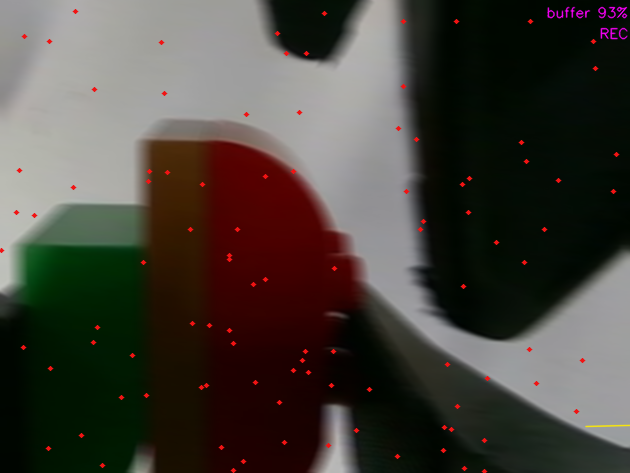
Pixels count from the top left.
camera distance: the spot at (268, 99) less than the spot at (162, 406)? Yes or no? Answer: No.
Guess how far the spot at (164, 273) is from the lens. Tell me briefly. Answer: 121 millimeters, roughly.
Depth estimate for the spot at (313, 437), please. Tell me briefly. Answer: Maybe 130 millimeters.
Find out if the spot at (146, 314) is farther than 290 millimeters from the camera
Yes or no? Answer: No.
